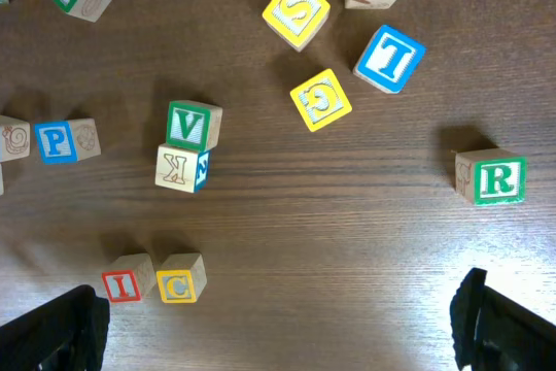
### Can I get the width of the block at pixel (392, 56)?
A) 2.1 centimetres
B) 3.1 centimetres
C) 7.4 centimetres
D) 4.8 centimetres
B

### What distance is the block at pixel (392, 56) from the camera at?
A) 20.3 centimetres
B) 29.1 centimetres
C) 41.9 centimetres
A

